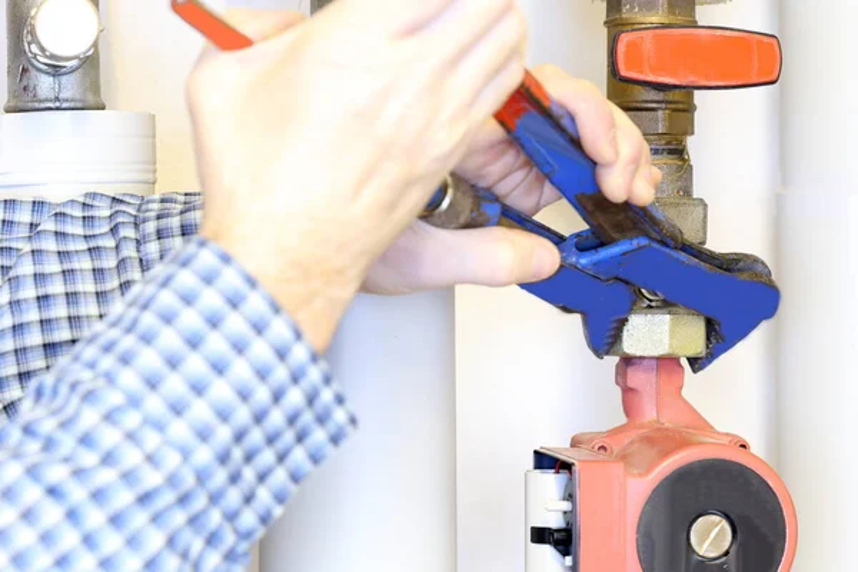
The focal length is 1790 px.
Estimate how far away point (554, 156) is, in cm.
83.7
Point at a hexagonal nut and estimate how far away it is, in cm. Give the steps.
Pixel: (662, 335)
Edge pixels: (619, 338), (705, 331)
Span in pixels = √((705 - 619)² + (338 - 331)²) = 86 px
Physical span ≈ 4.6 cm
Distance from the camera = focal length × physical span / span in pixels = 1790 × 4.6 / 86 = 95.7 cm
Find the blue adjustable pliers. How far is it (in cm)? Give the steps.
Pixel: (625, 243)
Edge pixels: (496, 117), (740, 341)
Span in pixels = √((740 - 496)² + (341 - 117)²) = 331 px
Physical span ≈ 16.6 cm
Distance from the camera = focal length × physical span / span in pixels = 1790 × 16.6 / 331 = 89.8 cm
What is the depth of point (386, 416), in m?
0.937
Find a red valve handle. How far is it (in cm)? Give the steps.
Pixel: (697, 57)
Edge pixels: (612, 56), (781, 59)
Span in pixels = √((781 - 612)² + (59 - 56)²) = 169 px
Physical span ≈ 8.8 cm
Distance from the camera = focal length × physical span / span in pixels = 1790 × 8.8 / 169 = 93.2 cm
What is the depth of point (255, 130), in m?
0.720
